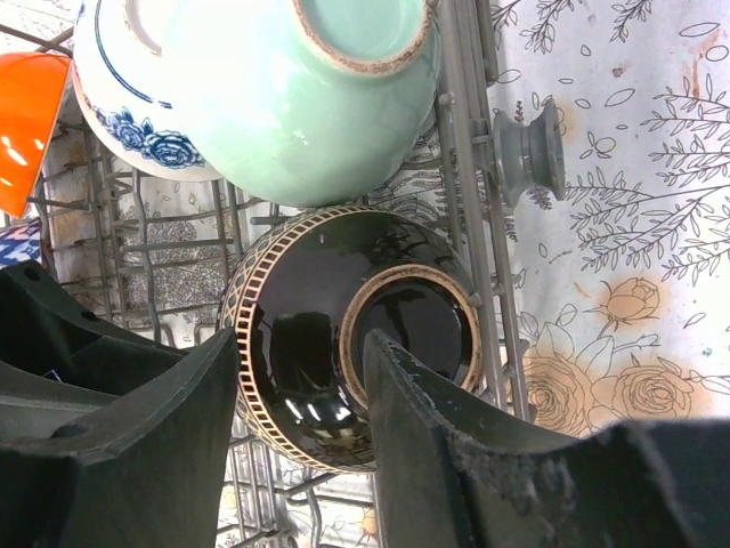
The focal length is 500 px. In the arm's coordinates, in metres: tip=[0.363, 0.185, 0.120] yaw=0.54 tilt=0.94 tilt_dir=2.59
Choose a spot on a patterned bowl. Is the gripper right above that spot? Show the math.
Patterned bowl: at (349, 273)
Going straight down, the gripper lands at: (328, 331)
Offset right in the image: about 0.003 m
Offset up in the image: about 0.019 m
Image right, in the arm's axes = (cos(yaw), sin(yaw)) = (cos(0.54), sin(0.54)) = (0.858, 0.514)
Image up, in the arm's axes = (-sin(yaw), cos(yaw)) = (-0.514, 0.858)
Move = offset right * image right + offset up * image up = 0.003 * (0.858, 0.514) + 0.019 * (-0.514, 0.858) = (-0.007, 0.018) m
New position = tip + move = (0.363, 0.185) + (-0.007, 0.018) = (0.356, 0.203) m
Length of the move = sqrt((-0.007)^2 + 0.018^2) = 0.019 m
Lined up (within 0.02 m)? 0.019 < 0.02, so yes
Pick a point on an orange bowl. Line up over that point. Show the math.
Orange bowl: at (3, 102)
Going straight down, the gripper lands at: (328, 331)
Offset right in the image: about -0.236 m
Offset up in the image: about 0.117 m
Image right, in the arm's axes = (cos(yaw), sin(yaw)) = (cos(0.54), sin(0.54)) = (0.858, 0.514)
Image up, in the arm's axes = (-sin(yaw), cos(yaw)) = (-0.514, 0.858)
Move = offset right * image right + offset up * image up = -0.236 * (0.858, 0.514) + 0.117 * (-0.514, 0.858) = (-0.263, -0.021) m
New position = tip + move = (0.363, 0.185) + (-0.263, -0.021) = (0.100, 0.164) m
Length of the move = sqrt((-0.263)^2 + (-0.021)^2) = 0.264 m
Lined up to begin with (within 0.02 m)? 0.264 >= 0.02, so no
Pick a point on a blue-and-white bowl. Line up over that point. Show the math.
Blue-and-white bowl: at (121, 25)
Going straight down, the gripper lands at: (328, 331)
Offset right in the image: about -0.097 m
Offset up in the image: about 0.121 m
Image right, in the arm's axes = (cos(yaw), sin(yaw)) = (cos(0.54), sin(0.54)) = (0.858, 0.514)
Image up, in the arm's axes = (-sin(yaw), cos(yaw)) = (-0.514, 0.858)
Move = offset right * image right + offset up * image up = -0.097 * (0.858, 0.514) + 0.121 * (-0.514, 0.858) = (-0.145, 0.054) m
New position = tip + move = (0.363, 0.185) + (-0.145, 0.054) = (0.218, 0.239) m
Length of the move = sqrt((-0.145)^2 + 0.054^2) = 0.155 m
Lined up to begin with (within 0.02 m)? 0.155 >= 0.02, so no
